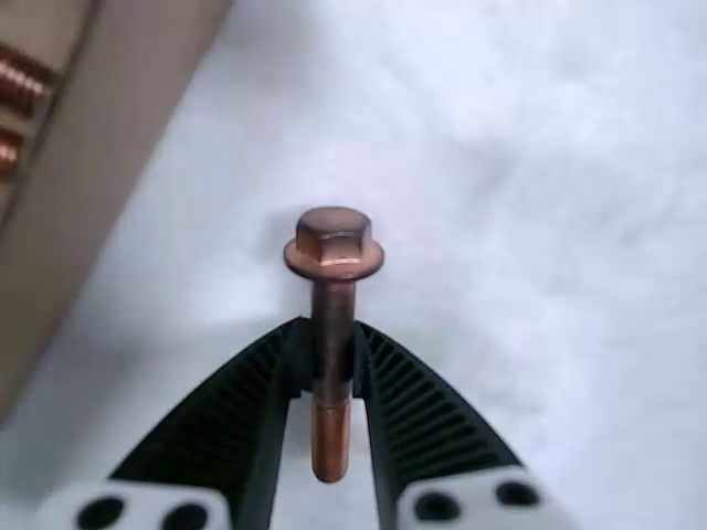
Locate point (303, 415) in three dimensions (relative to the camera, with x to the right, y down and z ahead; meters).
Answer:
(-0.014, 0.043, 0.142)

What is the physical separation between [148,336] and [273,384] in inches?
1.79

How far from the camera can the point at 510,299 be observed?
128 mm

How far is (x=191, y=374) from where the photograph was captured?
136mm

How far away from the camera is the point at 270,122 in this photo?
10.8 centimetres

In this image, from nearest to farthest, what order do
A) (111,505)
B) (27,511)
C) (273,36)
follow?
(111,505)
(273,36)
(27,511)

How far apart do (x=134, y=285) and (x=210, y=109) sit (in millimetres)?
48

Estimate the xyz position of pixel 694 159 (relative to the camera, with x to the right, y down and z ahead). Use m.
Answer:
(0.077, -0.024, 0.112)

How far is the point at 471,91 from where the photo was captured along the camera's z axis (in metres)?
0.106

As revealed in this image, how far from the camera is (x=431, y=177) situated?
11.4cm

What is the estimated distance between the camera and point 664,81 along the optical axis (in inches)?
4.14

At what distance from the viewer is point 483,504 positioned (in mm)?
74

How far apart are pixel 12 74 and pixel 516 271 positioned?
0.377 feet

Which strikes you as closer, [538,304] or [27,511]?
[538,304]

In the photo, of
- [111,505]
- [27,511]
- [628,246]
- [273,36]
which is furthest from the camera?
[27,511]

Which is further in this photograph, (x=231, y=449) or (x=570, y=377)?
(x=570, y=377)

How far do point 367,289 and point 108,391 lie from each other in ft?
0.254

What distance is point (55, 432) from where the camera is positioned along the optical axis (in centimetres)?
14.4

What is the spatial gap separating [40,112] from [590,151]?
114 millimetres

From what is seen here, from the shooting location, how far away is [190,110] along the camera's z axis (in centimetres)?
10.7

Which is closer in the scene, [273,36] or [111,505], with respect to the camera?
[111,505]

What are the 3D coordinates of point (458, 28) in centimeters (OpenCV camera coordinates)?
(2.1, -4.8, 10.0)

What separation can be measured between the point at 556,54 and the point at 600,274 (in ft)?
0.178
